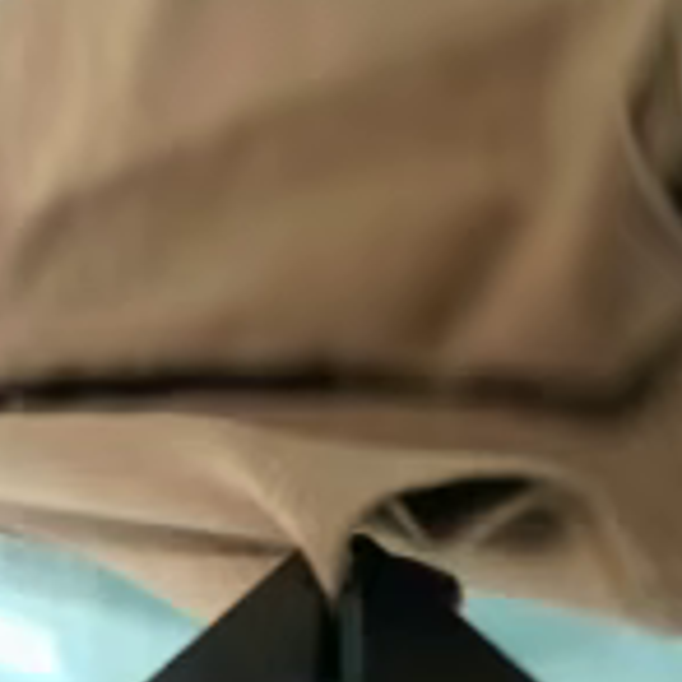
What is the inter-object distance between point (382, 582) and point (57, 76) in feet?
0.76

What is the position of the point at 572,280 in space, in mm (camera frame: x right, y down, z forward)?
(50, -13, 228)

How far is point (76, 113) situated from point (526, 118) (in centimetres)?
16.2

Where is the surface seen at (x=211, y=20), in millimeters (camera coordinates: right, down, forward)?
(-35, -86, 286)

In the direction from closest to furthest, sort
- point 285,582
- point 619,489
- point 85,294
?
point 285,582
point 619,489
point 85,294

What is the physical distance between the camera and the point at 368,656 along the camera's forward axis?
0.15 meters

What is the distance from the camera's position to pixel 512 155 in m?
0.23

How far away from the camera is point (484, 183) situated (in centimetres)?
24.0

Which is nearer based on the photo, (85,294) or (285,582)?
(285,582)

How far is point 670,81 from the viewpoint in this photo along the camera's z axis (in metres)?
0.21

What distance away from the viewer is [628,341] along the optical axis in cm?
22.6

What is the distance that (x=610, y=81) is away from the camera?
0.21 metres

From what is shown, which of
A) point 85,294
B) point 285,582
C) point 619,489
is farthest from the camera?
point 85,294

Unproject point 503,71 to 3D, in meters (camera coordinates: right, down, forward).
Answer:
(0.035, -0.059, 0.233)

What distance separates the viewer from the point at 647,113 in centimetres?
21.2

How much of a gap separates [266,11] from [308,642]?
17.9 cm

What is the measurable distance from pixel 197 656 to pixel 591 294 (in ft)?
0.41

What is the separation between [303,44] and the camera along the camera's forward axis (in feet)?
0.87

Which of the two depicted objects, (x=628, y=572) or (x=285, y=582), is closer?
(x=285, y=582)

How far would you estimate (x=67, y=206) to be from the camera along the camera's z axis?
1.125 feet

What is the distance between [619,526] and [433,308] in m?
0.07
